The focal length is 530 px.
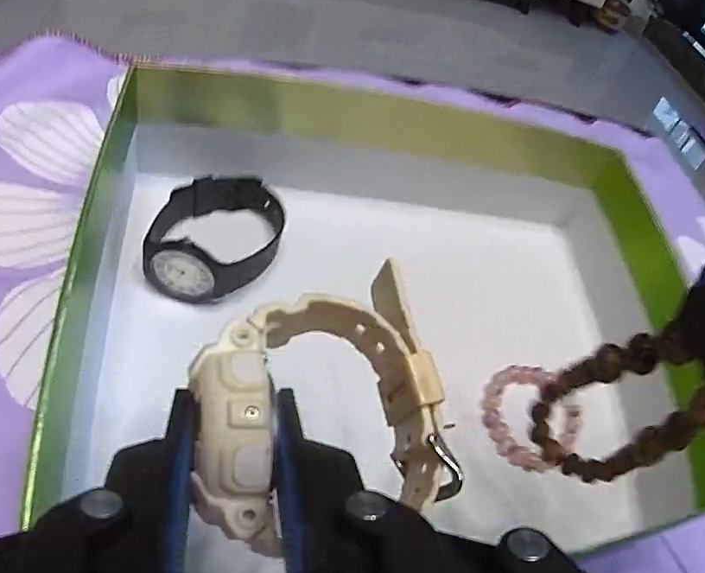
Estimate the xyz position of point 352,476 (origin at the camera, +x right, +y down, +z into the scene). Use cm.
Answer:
(0.1, 3.4, 9.1)

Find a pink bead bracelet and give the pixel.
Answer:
(512, 417)

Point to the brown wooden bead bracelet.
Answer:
(620, 412)

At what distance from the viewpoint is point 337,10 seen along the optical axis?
4.572 feet

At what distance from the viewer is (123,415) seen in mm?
192

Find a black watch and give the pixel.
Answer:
(214, 239)

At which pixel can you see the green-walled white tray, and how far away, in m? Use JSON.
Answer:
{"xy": [67, 317], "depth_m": 0.140}

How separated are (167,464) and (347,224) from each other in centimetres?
21.0

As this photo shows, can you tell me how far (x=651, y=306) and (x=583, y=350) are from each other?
1.92 inches

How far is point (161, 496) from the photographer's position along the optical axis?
80 mm

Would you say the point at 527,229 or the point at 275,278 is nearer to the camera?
the point at 275,278

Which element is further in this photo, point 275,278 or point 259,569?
point 275,278

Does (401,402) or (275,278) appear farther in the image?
(275,278)

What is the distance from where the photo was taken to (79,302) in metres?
0.156

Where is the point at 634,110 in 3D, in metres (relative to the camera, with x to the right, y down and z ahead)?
(1.082, -0.618, 1.697)

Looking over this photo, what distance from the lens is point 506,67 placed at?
4.936 feet

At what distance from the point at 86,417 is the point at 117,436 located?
1.8 cm

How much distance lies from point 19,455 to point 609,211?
0.333 meters

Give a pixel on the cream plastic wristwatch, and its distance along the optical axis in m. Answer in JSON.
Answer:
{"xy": [244, 455], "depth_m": 0.095}

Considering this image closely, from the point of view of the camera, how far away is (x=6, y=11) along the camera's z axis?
1023mm

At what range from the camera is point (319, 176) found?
28.0 cm

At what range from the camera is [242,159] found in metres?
0.263
